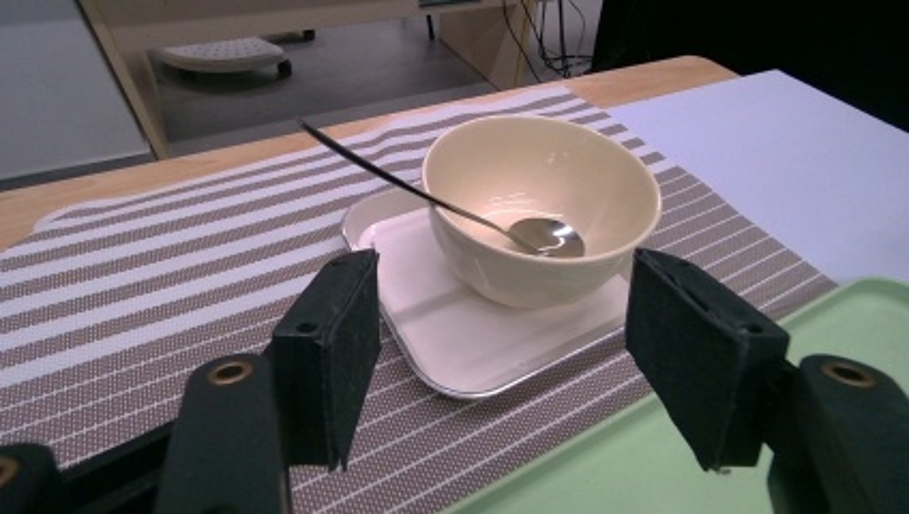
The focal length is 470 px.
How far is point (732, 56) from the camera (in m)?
1.201
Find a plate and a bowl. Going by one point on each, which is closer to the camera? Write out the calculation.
Plate: at (479, 345), depth ≈ 24.1 cm
Bowl: at (513, 165), depth ≈ 28.3 cm
Compare the depths: 24.1 < 28.3
Answer: plate
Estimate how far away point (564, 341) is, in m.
0.247
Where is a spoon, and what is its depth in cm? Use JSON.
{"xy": [543, 236], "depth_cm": 28.6}
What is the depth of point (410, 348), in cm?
23.8
